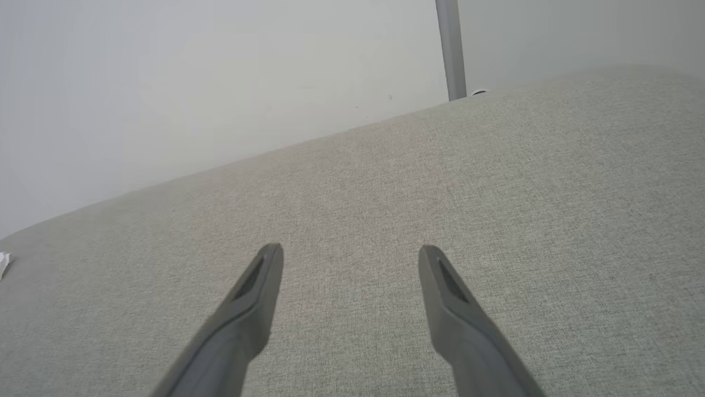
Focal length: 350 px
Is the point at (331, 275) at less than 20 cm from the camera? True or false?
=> False.
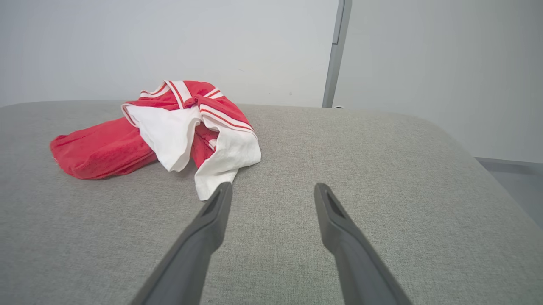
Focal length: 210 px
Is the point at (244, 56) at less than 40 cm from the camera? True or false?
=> False.
